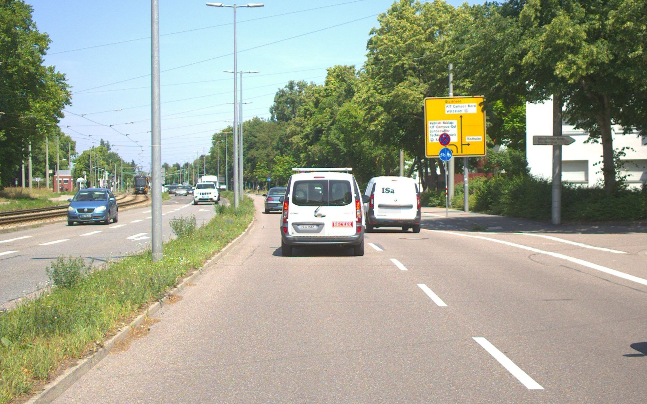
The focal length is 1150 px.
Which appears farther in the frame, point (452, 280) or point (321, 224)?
point (321, 224)

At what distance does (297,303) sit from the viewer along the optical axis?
14.5m

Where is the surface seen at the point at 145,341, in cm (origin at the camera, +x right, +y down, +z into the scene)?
(-169, 137, 1110)

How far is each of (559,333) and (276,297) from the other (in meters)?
4.47

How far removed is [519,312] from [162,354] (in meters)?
5.24

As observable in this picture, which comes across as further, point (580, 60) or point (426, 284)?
point (580, 60)

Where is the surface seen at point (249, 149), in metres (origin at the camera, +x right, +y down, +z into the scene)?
(-2.91, -1.94, 46.53)

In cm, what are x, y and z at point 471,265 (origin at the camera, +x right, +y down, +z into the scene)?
(278, 124, 2132)

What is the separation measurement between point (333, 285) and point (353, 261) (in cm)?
512

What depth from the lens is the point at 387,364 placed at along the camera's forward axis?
31.9ft

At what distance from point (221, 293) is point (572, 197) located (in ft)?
95.3

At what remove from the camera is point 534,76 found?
124 feet

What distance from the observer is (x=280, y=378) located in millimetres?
9026

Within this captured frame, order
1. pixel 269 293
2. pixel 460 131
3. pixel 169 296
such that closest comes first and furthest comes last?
pixel 169 296, pixel 269 293, pixel 460 131

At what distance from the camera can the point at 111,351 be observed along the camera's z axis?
980 centimetres

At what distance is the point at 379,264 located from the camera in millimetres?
21442

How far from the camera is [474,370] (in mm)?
9534

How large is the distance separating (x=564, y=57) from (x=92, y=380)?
2984 centimetres

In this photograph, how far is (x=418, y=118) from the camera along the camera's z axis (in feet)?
246

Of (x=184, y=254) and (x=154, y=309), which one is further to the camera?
(x=184, y=254)

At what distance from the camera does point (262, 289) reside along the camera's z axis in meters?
16.3

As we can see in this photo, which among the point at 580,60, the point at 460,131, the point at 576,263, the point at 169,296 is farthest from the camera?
the point at 460,131

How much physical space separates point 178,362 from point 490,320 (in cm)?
458
